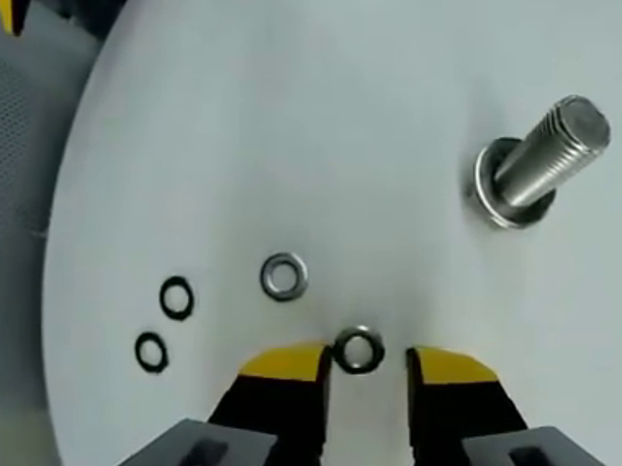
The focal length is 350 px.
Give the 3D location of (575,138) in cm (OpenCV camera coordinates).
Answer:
(6.6, -2.3, 6.7)

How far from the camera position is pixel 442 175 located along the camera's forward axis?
0.136m

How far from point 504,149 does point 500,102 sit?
0.039 metres

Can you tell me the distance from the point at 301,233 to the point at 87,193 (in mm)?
121

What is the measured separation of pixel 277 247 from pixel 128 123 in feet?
0.363

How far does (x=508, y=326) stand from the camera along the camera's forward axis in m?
0.119

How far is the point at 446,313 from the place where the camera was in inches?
4.89

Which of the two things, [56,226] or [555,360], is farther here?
[56,226]

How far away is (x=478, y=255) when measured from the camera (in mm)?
127

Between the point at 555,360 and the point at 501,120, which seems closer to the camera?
the point at 555,360

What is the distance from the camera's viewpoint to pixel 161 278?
0.469 feet

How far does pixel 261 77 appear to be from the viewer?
0.158 meters

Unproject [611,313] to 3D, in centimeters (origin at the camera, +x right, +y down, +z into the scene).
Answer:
(13.3, 4.1, 11.1)

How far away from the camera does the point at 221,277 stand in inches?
5.49

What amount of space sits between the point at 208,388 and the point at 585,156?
0.509ft

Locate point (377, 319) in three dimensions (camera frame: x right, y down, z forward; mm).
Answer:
(24, 33, 128)

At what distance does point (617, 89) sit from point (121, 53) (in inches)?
12.22

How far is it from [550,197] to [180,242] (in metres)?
0.154

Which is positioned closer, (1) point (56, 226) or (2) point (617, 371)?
(2) point (617, 371)

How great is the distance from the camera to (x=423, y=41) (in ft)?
0.497

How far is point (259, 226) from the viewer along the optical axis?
0.142m
